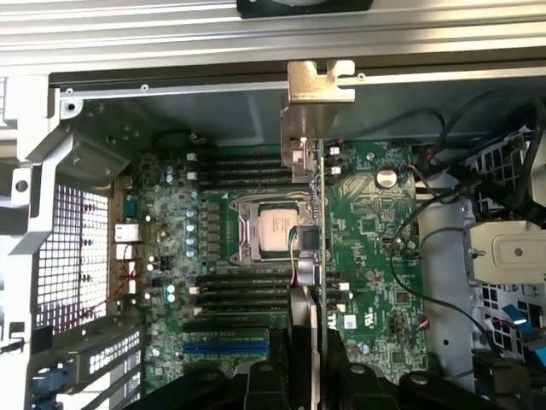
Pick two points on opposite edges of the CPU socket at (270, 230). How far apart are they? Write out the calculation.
Actual span ~ 6.9 cm
Edge pixels: (268, 194), (272, 262)
Apparent span = sqrt((272 - 268)**2 + (262 - 194)**2) = 68 px
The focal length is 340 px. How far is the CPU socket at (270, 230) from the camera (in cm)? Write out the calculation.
Depth = focal length * actual span / apparent span = 340 * 6.9 / 68 = 34.5 cm
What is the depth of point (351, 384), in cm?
9.2
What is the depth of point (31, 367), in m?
0.20
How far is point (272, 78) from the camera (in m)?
0.21
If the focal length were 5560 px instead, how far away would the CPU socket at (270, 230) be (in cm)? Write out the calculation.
Depth = focal length * actual span / apparent span = 5560 * 6.9 / 68 = 564.2 cm
